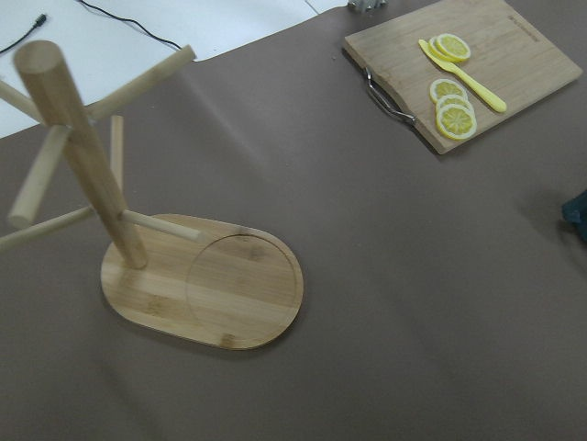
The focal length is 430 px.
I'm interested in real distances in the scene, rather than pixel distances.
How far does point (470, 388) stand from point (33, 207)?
1.451ft

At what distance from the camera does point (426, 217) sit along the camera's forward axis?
546mm

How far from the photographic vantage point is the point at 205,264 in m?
0.472

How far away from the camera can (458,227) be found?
21.47 inches

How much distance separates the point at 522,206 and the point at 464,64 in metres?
0.243

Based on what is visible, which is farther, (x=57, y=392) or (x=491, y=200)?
(x=491, y=200)

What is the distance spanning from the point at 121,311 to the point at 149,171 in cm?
17.7

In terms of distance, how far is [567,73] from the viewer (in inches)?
27.09

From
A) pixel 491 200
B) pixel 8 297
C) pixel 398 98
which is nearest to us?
pixel 8 297

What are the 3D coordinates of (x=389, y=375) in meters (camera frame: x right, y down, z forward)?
(0.101, 0.160, 0.450)

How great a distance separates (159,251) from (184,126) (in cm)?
18.2

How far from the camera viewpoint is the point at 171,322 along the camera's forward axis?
438 millimetres

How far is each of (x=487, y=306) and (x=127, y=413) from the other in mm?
405

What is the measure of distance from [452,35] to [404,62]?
10.8 cm

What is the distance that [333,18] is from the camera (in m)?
0.693

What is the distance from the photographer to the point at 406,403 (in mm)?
440

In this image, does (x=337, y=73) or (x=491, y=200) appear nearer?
(x=491, y=200)

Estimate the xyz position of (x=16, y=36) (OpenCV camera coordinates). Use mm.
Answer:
(-470, -315, 716)

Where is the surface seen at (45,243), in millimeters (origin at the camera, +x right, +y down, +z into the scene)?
(-273, 23, 467)

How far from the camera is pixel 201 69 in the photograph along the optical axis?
0.609 meters

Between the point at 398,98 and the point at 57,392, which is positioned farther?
the point at 398,98

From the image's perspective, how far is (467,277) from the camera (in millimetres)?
514

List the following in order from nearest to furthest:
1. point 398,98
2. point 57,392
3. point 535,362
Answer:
point 57,392
point 535,362
point 398,98
